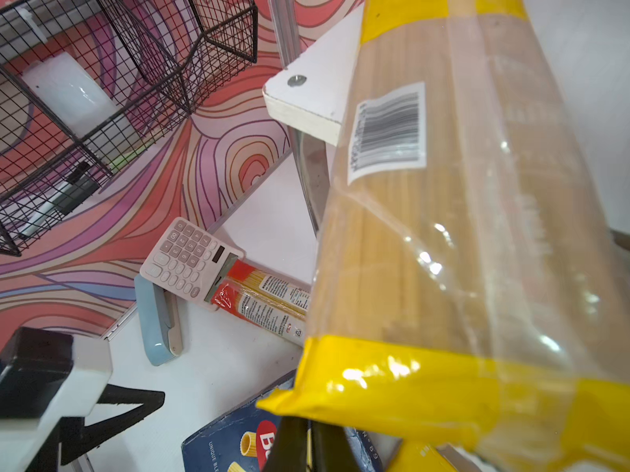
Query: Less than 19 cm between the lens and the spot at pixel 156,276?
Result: nope
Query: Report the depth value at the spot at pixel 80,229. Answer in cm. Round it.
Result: 42 cm
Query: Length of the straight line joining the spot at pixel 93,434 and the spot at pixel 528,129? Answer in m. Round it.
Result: 0.34 m
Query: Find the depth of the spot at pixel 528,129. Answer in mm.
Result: 79 mm
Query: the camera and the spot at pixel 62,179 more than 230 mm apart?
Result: yep
